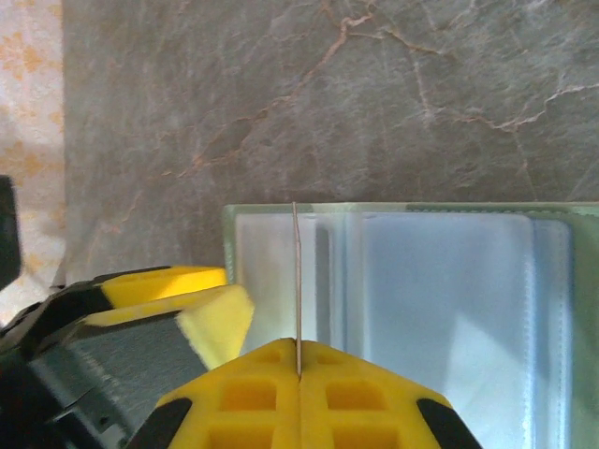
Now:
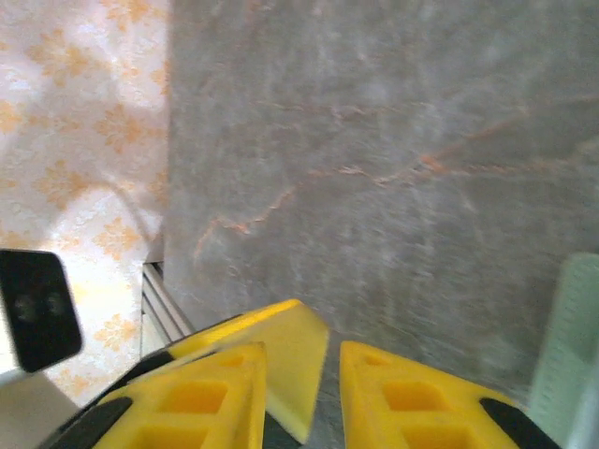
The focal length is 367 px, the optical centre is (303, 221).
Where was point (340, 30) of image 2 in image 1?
[156, 83]
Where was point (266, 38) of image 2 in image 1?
[121, 87]
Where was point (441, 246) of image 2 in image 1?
[205, 209]
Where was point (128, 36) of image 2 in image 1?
[25, 84]
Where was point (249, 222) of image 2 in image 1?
[119, 223]
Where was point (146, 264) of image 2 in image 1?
[53, 287]
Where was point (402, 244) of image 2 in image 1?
[191, 213]
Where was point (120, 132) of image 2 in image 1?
[20, 166]
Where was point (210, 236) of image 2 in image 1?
[97, 243]
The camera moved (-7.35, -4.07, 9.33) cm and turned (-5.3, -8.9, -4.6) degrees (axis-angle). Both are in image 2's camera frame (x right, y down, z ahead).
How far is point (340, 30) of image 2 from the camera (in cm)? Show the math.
Match in image 1: (156, 83)
Lens distortion: small
With the camera's turn undone = (156, 83) rotated by (5.3, 8.9, 4.6) degrees = (227, 41)
Parallax in x = 227 - 340 = -113 px
Pixels from centre = 227 - 303 = -76 px
Depth = (focal length * move right - pixels from centre * move ahead) / parallax = (367 * (-7.35) - (-76) * 9.33) / (-113) = (-2697.45 - (-709.08)) / (-113) = -1988.37 / (-113) = 17.6 cm
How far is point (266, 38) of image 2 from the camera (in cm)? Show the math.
Match in image 1: (121, 87)
Lens distortion: small
With the camera's turn undone = (121, 87) rotated by (5.3, 8.9, 4.6) degrees = (194, 45)
Parallax in x = 194 - 266 = -72 px
Pixels from centre = 194 - 303 = -109 px
Depth = (focal length * move right - pixels from centre * move ahead) / parallax = (367 * (-7.35) - (-109) * 9.33) / (-72) = (-2697.45 - (-1016.97)) / (-72) = -1680.48 / (-72) = 23.3 cm
